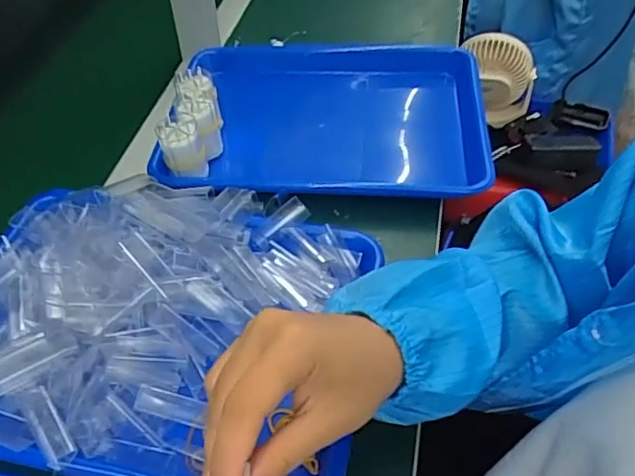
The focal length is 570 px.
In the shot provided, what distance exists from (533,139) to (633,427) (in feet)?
2.947

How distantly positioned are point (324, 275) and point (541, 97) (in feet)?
3.108

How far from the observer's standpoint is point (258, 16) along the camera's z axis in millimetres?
925

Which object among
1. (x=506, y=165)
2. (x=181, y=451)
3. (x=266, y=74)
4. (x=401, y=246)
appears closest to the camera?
(x=181, y=451)

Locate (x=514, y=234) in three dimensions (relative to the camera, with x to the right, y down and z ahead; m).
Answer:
(0.142, -0.002, 0.418)

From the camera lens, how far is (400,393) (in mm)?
296

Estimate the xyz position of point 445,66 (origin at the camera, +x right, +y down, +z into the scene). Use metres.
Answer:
(0.147, -0.197, 0.679)

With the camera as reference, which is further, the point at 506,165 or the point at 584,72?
the point at 584,72

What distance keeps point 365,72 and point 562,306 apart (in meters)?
0.422

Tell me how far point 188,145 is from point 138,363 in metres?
0.220

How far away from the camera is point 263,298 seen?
17.46 inches

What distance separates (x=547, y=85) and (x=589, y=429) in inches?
41.93

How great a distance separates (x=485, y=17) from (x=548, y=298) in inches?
38.37

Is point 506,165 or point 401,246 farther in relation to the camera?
point 506,165

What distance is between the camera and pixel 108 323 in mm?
402

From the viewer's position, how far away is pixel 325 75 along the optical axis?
69.8 cm

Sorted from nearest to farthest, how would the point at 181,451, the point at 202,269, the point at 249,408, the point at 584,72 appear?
the point at 249,408 → the point at 181,451 → the point at 202,269 → the point at 584,72

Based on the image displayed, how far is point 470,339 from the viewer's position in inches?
12.38

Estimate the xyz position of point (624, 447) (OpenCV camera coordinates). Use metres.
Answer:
(0.146, 0.100, 0.269)

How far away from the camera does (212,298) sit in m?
0.432

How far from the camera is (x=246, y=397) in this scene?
0.764 feet

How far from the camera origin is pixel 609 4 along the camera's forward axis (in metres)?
1.160

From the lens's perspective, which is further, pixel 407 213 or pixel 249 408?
pixel 407 213
